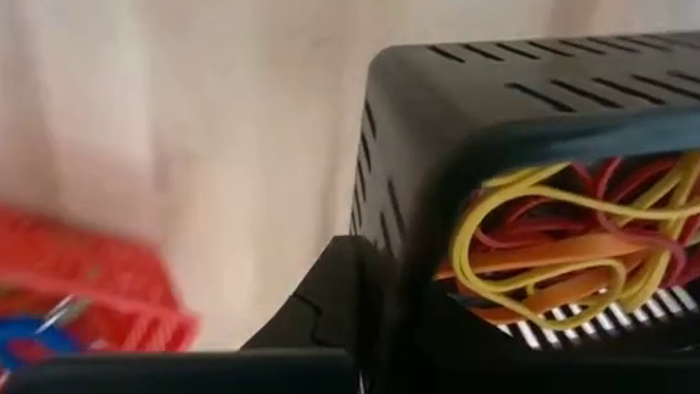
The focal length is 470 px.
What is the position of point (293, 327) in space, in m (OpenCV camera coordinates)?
(-0.008, 0.018, 0.064)

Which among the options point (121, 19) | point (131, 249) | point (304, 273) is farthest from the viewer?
point (304, 273)

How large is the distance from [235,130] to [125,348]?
112mm

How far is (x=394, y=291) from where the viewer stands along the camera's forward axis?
2.94 inches

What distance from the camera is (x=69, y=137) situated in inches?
7.80

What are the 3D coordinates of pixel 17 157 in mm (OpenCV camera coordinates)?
(-148, -17, 195)

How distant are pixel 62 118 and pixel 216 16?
0.266ft

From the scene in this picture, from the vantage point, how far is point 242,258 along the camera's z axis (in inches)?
10.27

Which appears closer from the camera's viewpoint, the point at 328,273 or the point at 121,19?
the point at 328,273

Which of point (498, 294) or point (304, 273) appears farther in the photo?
point (304, 273)

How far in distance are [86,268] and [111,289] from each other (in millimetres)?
17

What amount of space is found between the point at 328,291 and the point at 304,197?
0.180m

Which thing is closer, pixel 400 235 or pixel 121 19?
pixel 400 235

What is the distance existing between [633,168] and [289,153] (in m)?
0.153

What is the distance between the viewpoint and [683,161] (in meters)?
0.131

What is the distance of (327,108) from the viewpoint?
23.2cm

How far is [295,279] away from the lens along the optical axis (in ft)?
0.922

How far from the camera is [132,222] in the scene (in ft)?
0.749

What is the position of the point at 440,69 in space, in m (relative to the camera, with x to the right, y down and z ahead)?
(0.016, -0.022, 0.080)

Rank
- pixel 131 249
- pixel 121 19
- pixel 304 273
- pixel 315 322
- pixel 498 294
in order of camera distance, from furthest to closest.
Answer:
pixel 304 273 → pixel 131 249 → pixel 121 19 → pixel 498 294 → pixel 315 322

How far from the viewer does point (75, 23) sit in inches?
6.97

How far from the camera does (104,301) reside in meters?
0.182

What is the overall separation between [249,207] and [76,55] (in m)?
0.108
